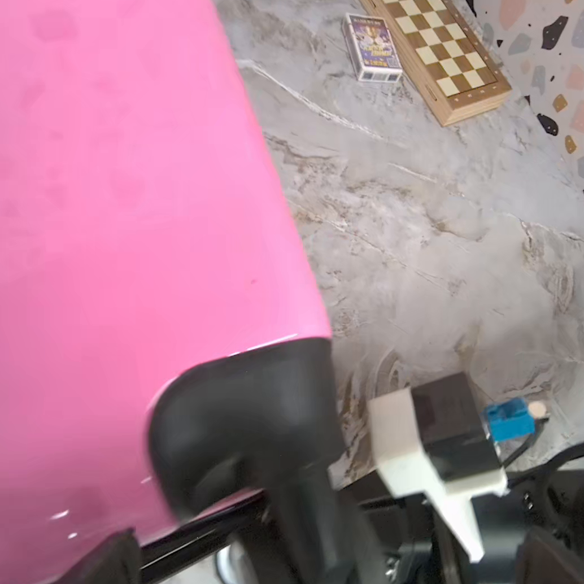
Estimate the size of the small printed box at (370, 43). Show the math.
True span ≈ 9.1 cm
Edges: (362, 15), (382, 82)
Apparent span = √((382 − 362)² + (82 − 15)²) = 70 px
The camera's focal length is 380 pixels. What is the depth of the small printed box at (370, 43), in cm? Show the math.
Depth = focal length × true span / apparent span = 380 × 9.1 / 70 = 49.4 cm
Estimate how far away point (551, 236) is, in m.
0.52
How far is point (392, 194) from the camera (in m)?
0.46
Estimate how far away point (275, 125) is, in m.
0.44
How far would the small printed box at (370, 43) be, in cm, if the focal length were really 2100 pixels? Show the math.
Depth = focal length × true span / apparent span = 2100 × 9.1 / 70 = 273.0 cm
